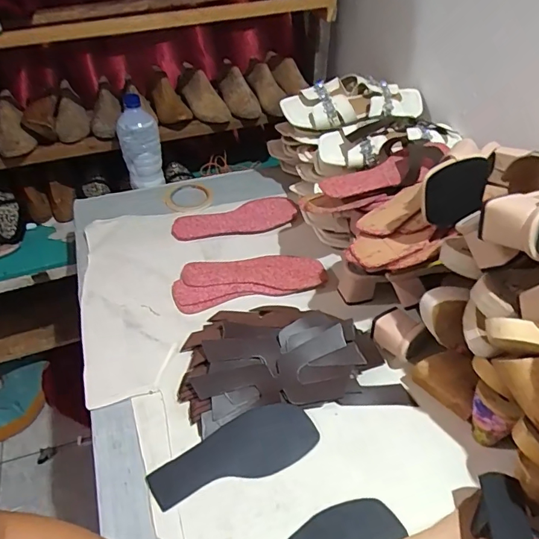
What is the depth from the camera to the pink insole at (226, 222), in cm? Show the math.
Edge pixels: (172, 234), (297, 208)
Real size across the view: about 24.8 cm
Size in pixels = sqrt((297 - 172)^2 + (234 - 208)^2) = 128 px
Focal length: about 470 px
Depth = focal length * real size / size in pixels = 470 * 24.8 / 128 = 91.1 cm
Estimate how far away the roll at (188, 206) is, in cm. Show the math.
Edge pixels: (165, 201), (210, 195)
Real size across the view: about 9.7 cm
Size in pixels = sqrt((210 - 165)^2 + (201 - 195)^2) = 45 px
Depth = focal length * real size / size in pixels = 470 * 9.7 / 45 = 101.3 cm
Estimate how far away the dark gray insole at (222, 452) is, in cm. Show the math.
Edge pixels: (155, 501), (309, 417)
Real size across the view: about 21.7 cm
Size in pixels = sqrt((309 - 155)^2 + (501 - 417)^2) = 175 px
Depth = focal length * real size / size in pixels = 470 * 21.7 / 175 = 58.3 cm
